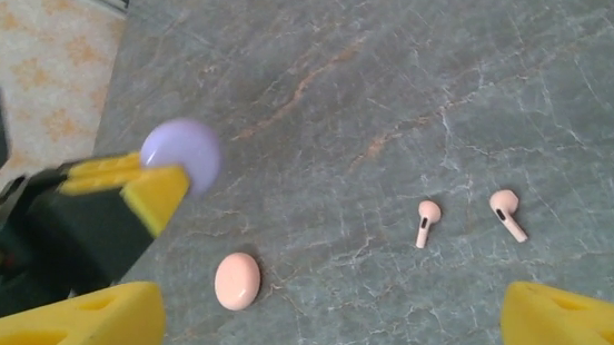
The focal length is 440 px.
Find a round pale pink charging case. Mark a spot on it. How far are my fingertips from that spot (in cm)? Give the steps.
Where the fingertips would meet: pixel (332, 301), depth ≈ 9.3 cm
Round pale pink charging case: pixel (238, 277), depth ≈ 37.9 cm
Ahead = object depth − fingertip depth = 37.9 − 9.3 = 28.6 cm
Right of the fingertips ≈ -8.1 cm
Down from the fingertips ≈ 8.7 cm
Total distance = √(ahead² + right² + down²) = √(28.6² + (-8.1)² + 8.7²) = 31.0 cm
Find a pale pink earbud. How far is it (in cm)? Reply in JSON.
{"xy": [505, 201], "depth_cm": 26.5}
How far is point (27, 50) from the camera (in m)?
0.717
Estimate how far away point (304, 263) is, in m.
0.364
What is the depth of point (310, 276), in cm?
35.5
